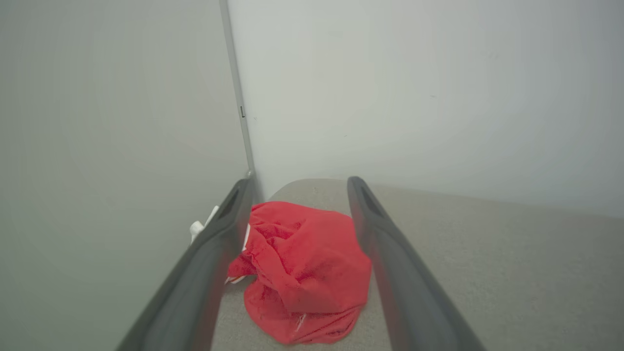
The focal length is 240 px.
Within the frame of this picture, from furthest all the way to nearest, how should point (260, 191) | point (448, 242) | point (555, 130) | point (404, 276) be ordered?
point (260, 191)
point (555, 130)
point (448, 242)
point (404, 276)

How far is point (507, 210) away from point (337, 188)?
0.31 m

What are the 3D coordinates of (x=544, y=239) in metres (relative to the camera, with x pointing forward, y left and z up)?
(0.332, -0.341, -0.104)

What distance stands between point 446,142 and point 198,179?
0.66 m

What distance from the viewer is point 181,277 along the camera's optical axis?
0.06m

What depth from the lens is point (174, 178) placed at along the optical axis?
0.57 metres

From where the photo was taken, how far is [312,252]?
258 millimetres

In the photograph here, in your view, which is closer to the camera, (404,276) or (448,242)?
(404,276)

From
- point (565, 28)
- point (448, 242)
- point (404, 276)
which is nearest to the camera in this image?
point (404, 276)

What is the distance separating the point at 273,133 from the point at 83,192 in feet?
1.62

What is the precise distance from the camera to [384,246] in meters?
0.07

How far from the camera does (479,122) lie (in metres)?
0.55

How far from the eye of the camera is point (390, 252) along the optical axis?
68 mm

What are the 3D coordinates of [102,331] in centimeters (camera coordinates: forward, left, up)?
(45.1, 41.8, -32.9)

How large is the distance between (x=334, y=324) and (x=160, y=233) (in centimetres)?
49.2

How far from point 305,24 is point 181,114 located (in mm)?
383

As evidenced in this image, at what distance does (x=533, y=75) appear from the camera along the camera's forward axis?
0.48 meters

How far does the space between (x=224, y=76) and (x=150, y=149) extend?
300mm

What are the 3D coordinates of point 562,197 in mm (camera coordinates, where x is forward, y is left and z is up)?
(548, -610, -72)

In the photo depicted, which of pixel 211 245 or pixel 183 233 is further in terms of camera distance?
pixel 183 233

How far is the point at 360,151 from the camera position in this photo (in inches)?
27.41

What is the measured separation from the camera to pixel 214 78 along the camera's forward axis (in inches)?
25.47
